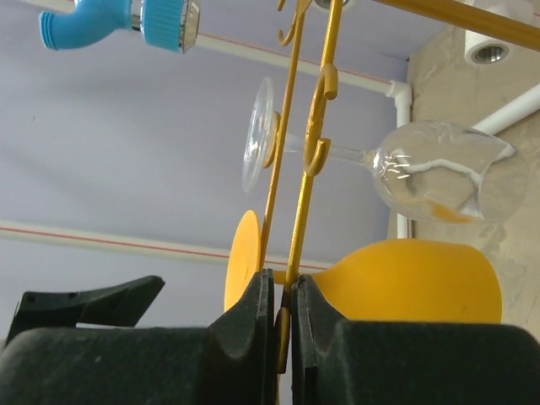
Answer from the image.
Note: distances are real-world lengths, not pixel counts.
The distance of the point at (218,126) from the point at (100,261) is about 33.2 cm.
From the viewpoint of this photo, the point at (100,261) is 68.5 cm away.
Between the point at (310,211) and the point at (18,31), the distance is 62.4 cm.
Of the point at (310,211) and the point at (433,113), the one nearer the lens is the point at (433,113).
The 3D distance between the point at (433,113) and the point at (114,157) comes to 58.5 cm.
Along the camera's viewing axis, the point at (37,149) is 67.3 cm out.
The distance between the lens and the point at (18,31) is 67.2 cm.
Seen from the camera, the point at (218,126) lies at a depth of 72.1 cm.
